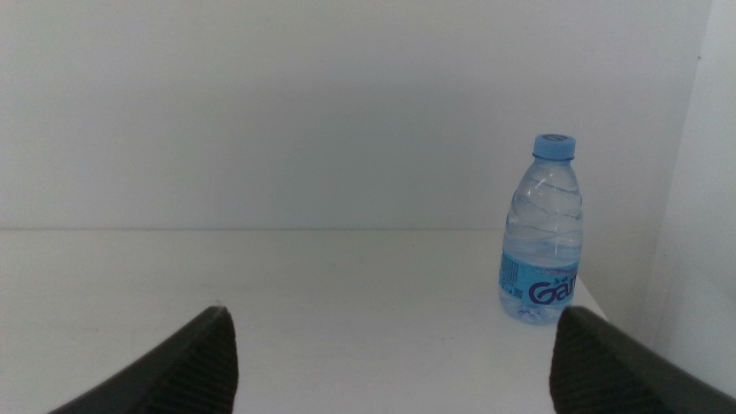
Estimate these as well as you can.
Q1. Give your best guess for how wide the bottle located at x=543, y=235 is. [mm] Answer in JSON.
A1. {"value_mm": 62}

